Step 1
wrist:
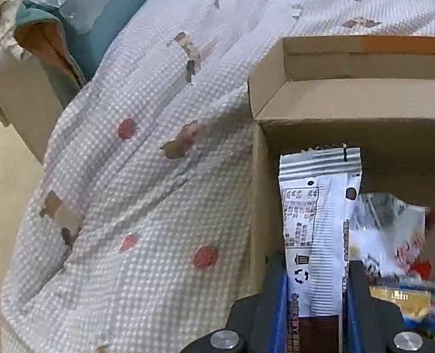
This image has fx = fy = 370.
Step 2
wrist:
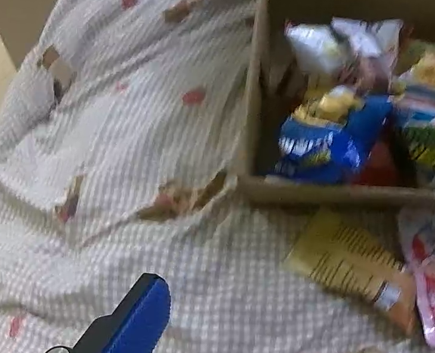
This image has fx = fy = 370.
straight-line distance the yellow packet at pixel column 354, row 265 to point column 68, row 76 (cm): 36
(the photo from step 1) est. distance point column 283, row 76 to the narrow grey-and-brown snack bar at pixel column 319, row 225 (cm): 29
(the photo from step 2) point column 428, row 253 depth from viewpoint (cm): 24
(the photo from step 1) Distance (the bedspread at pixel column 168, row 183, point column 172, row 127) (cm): 6
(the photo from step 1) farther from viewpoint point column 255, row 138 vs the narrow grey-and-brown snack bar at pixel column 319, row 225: point column 255, row 138
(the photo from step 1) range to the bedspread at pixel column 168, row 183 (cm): 39
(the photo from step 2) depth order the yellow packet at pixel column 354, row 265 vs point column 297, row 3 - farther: point column 297, row 3
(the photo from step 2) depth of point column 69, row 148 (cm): 35
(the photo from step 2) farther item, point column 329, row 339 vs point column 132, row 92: point column 132, row 92
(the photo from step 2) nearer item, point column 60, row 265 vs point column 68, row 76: point column 60, row 265
